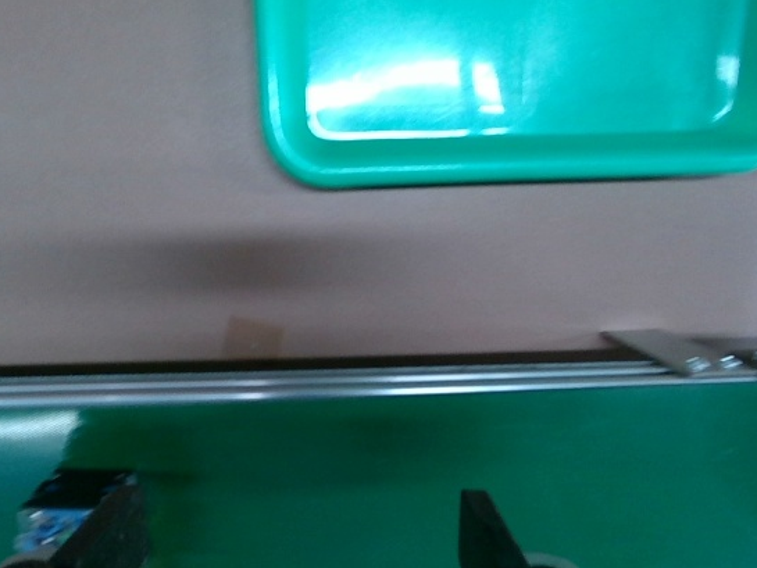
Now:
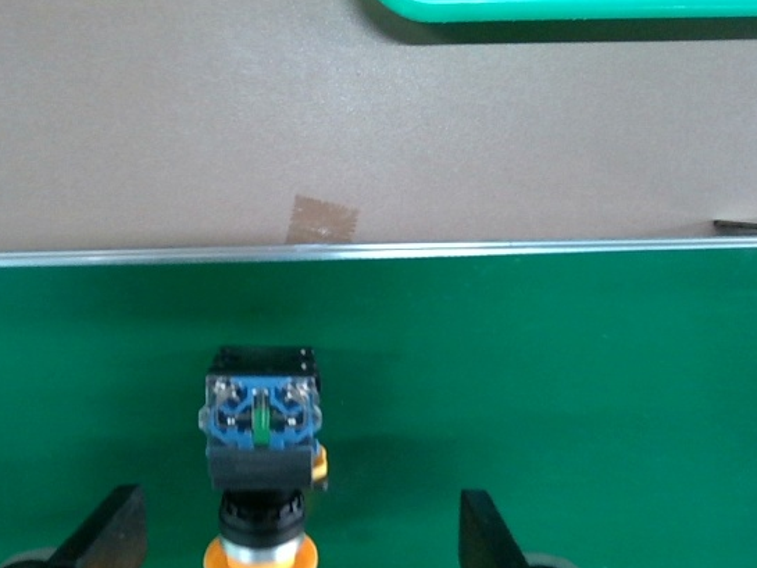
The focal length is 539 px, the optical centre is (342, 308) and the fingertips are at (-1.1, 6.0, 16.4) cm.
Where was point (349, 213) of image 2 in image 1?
[275, 329]
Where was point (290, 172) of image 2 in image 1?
[224, 297]
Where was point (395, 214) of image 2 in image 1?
[315, 330]
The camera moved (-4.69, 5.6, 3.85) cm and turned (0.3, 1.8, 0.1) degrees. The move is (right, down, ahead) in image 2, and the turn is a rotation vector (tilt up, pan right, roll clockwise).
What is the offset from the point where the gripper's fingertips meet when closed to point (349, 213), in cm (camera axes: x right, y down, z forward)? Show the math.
In image 1: (275, 329)
Lens distortion: small
Corrected for the turn = (275, 329) rotated by (-0.3, -1.8, -0.1) degrees = (258, 332)
Parallax in y = 332 - 213 = 119 px
Pixels from centre = 332 - 308 = 24 px
Depth = (focal length · move down - pixels from centre · move ahead) / parallax = (539 · 5.6 - 24 · 3.85) / 119 = (3018.4 - 92.4) / 119 = 2926 / 119 = 24.6 cm
Right of the camera = (x - centre x) · depth / focal length = (349 - 342) · 24.6 / 539 = 0.3 cm
Down from the camera = (y - centre y) · depth / focal length = (213 - 308) · 24.6 / 539 = -4.3 cm
From the fingertips = (right, down, depth) - fingertips = (0.3, -4.3, 24.6) - (-1.1, 6.0, 16.4) = (1.4, -10.3, 8.2) cm
Between the fingers? no
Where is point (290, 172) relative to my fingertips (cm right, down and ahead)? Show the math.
In image 1: (224, 297)
Lens distortion: small
Corrected for the turn = (224, 297) rotated by (-0.3, -1.8, -0.1) degrees = (206, 300)
Parallax in y = 300 - 172 = 128 px
Pixels from centre = 300 - 308 = -8 px
Depth = (focal length · move down - pixels from centre · move ahead) / parallax = (539 · 5.6 - (-8) · 3.85) / 128 = (3018.4 - (-30.8)) / 128 = 3049.2 / 128 = 23.8 cm
Right of the camera = (x - centre x) · depth / focal length = (290 - 342) · 23.8 / 539 = -2.3 cm
Down from the camera = (y - centre y) · depth / focal length = (172 - 308) · 23.8 / 539 = -6.0 cm
From the fingertips = (right, down, depth) - fingertips = (-2.3, -6.0, 23.8) - (-1.1, 6.0, 16.4) = (-1.2, -12.0, 7.4) cm
Between the fingers? no
